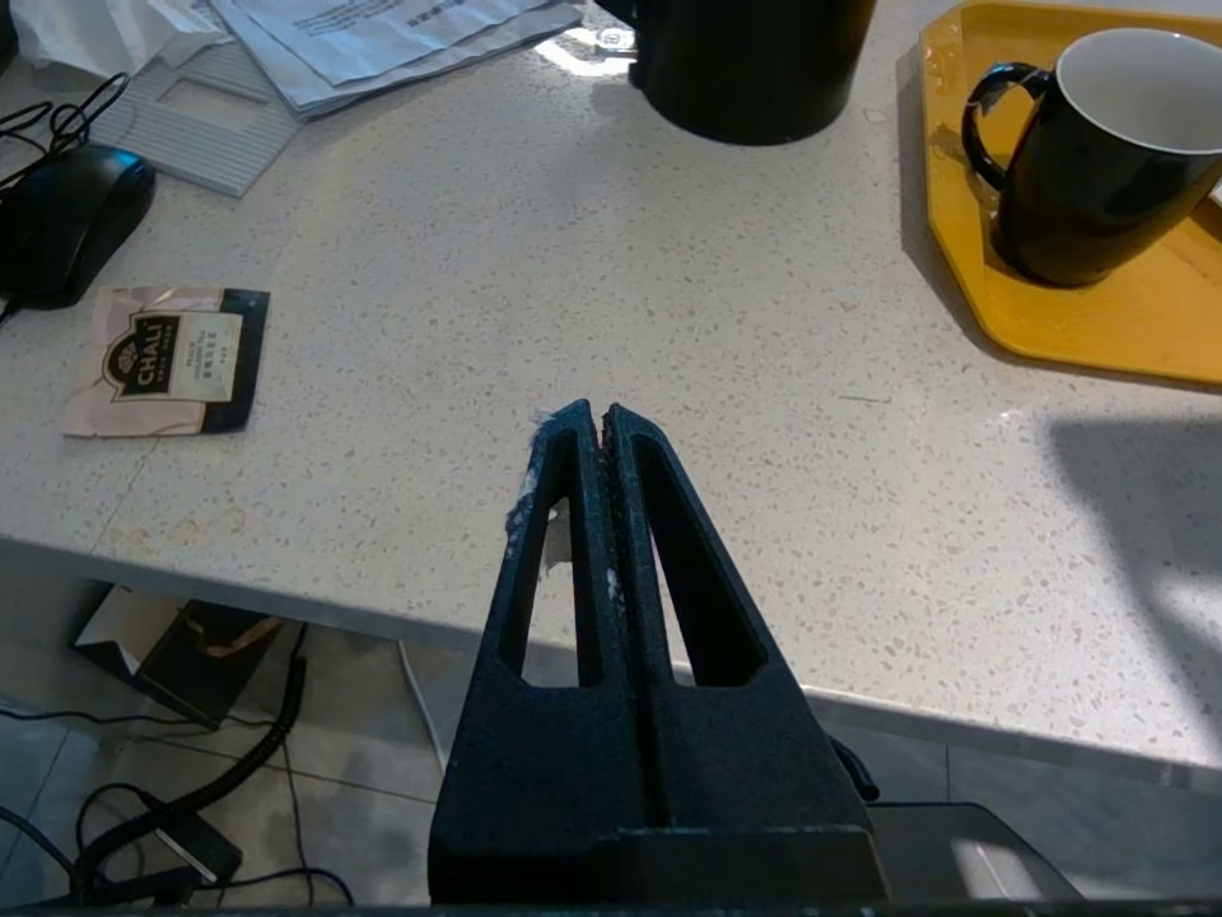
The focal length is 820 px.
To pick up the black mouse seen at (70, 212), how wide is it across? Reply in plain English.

Maybe 6.7 cm.

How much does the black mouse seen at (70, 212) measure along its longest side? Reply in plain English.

Best guess, 11.1 cm.

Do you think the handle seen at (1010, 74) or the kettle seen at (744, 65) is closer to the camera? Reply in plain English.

The handle, I think.

